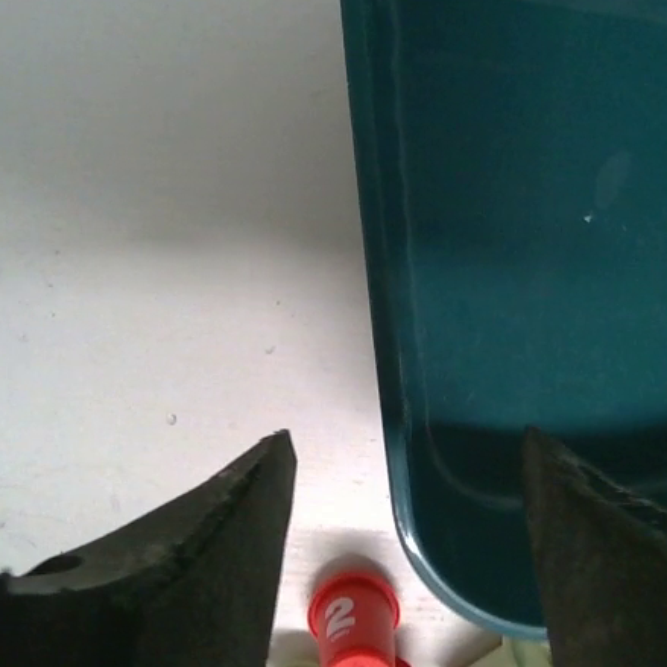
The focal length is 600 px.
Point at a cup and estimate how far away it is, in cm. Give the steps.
Location: (356, 613)
Edge pixels: (318, 642), (394, 642)
Size in the image = 394 − 318 = 76 px
Actual size ≈ 2.8 cm
Depth = focal length × actual size / size in the image = 600 × 2.8 / 76 = 22.1 cm
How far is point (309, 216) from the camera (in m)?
0.209
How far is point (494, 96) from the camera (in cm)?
20.0
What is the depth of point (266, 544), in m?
0.119
